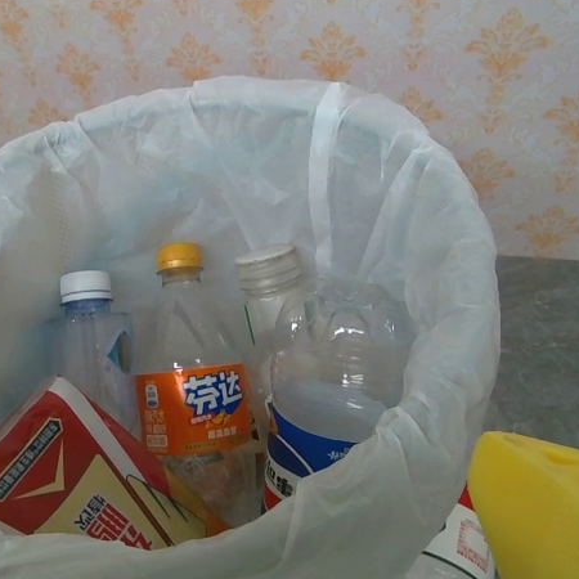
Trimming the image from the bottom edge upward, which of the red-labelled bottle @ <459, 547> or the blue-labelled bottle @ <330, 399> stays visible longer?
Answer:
the blue-labelled bottle
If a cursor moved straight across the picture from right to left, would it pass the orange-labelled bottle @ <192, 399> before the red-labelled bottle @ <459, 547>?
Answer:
no
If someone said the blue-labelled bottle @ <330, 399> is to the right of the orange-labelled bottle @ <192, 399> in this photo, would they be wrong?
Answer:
no
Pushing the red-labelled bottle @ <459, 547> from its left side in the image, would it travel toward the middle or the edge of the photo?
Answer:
the edge
